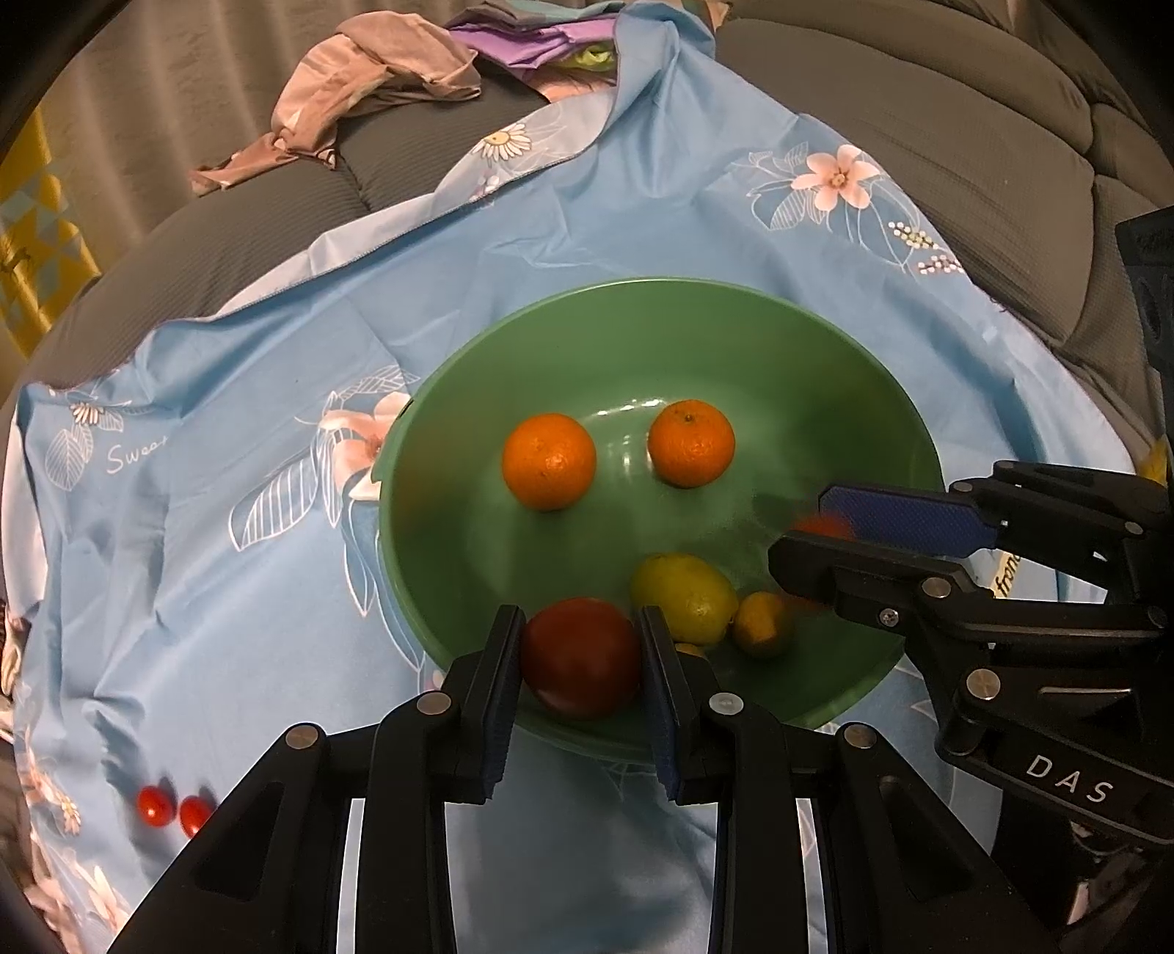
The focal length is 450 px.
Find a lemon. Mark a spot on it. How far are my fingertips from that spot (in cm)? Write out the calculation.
Where the fingertips would meet: pixel (584, 621), depth ≈ 13.1 cm
Lemon: pixel (695, 597), depth ≈ 16.3 cm
Forward = object depth − fingertip depth = 16.3 − 13.1 = 3.2 cm
Right of the fingertips ≈ 4.1 cm
Down from the fingertips ≈ 0.0 cm
Straight-line distance = √(forward² + right² + down²) = √(3.2² + 4.1² + 0.0²) = 5.2 cm
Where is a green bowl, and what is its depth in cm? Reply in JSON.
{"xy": [813, 409], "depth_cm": 20.0}
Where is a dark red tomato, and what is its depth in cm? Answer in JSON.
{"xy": [580, 647], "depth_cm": 10.1}
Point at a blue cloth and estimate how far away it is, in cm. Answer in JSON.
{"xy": [727, 187], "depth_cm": 42.6}
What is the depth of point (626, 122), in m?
0.41
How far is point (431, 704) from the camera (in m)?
0.08
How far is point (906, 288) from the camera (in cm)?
30.7
